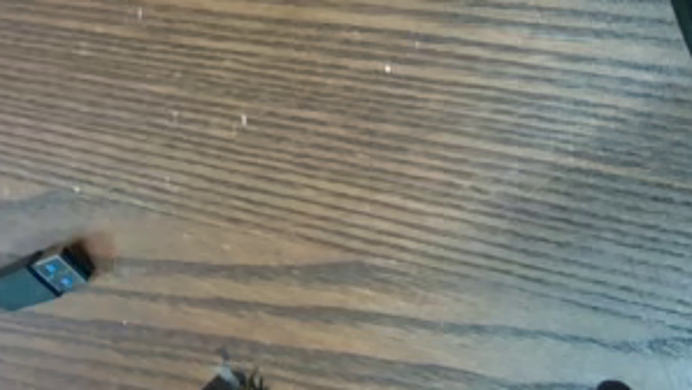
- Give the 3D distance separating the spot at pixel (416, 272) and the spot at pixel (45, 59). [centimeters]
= 12.2
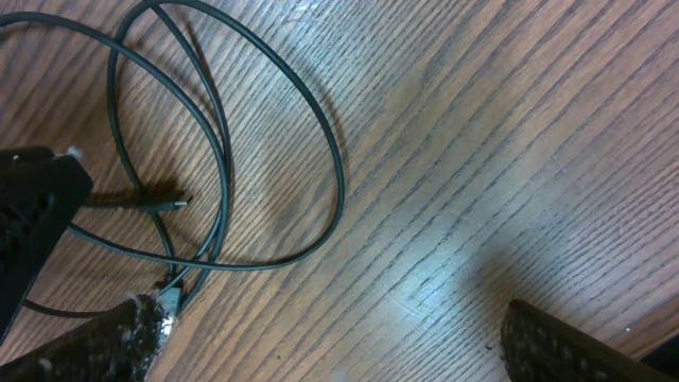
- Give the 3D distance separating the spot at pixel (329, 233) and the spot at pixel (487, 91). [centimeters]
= 10.7
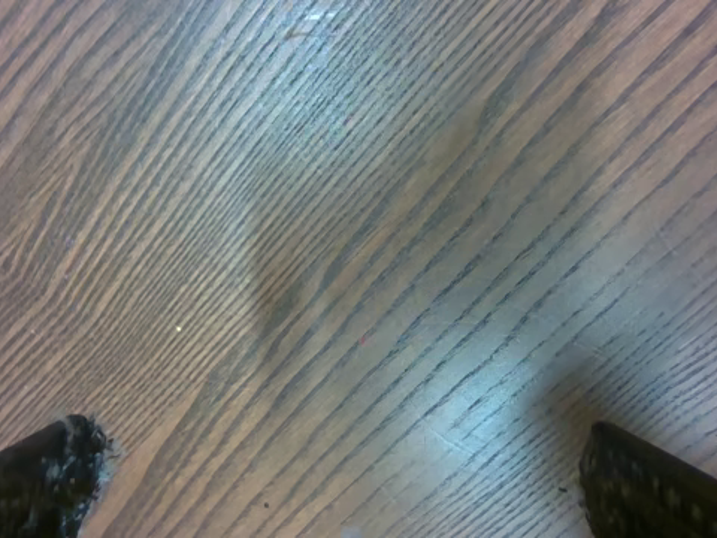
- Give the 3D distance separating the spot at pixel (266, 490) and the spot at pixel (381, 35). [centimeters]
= 18.9
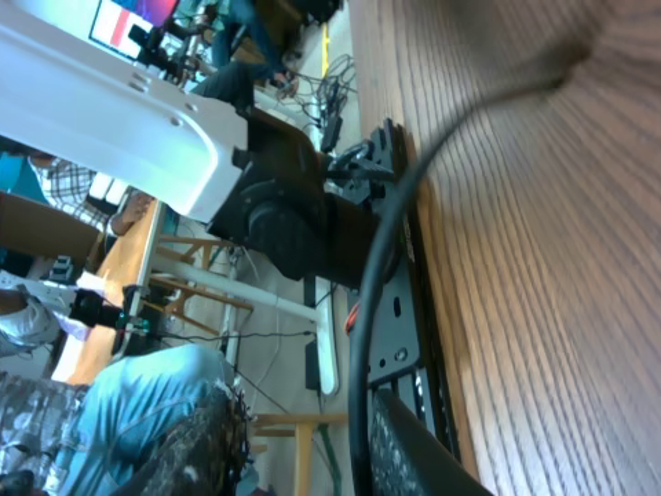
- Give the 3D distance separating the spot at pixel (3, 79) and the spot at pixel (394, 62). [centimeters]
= 39.7
